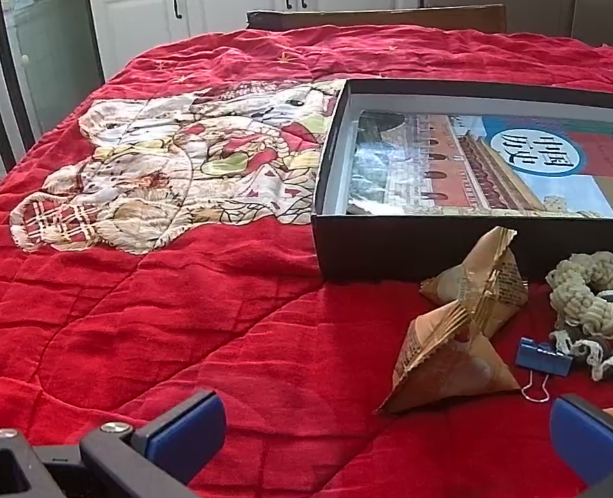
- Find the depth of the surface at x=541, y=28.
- It's 1334 millimeters away.
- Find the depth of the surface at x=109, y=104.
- It's 535 millimeters away.
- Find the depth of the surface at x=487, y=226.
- It's 246 millimeters away.
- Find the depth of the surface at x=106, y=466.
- It's 83 millimeters away.
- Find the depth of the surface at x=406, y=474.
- It's 184 millimeters away.
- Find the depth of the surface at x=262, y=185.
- It's 363 millimeters away.
